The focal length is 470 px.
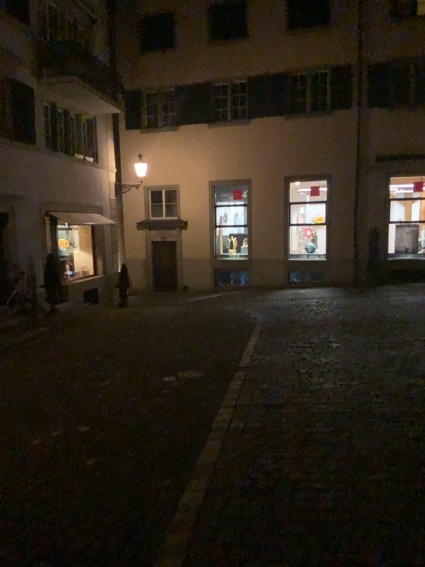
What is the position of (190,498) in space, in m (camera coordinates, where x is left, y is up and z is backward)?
(0.13, -1.38, -2.95)

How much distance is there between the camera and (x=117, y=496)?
118 inches

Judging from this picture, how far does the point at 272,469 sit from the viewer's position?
3.29 meters

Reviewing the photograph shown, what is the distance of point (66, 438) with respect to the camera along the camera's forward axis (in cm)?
387

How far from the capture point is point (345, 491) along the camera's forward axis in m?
2.94

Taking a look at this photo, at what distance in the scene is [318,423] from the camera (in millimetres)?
4098

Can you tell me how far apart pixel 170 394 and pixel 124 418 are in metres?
0.77

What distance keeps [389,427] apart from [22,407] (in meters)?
3.35

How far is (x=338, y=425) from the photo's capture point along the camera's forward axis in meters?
4.02

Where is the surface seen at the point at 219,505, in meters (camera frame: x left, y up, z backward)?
(-0.05, -1.38, -2.86)

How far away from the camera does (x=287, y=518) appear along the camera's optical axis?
2682 mm

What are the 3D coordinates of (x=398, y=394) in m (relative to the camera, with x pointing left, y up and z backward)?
(-1.88, -1.18, -4.73)

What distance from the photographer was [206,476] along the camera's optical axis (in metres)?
3.24

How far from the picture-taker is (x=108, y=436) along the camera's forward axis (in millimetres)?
3926
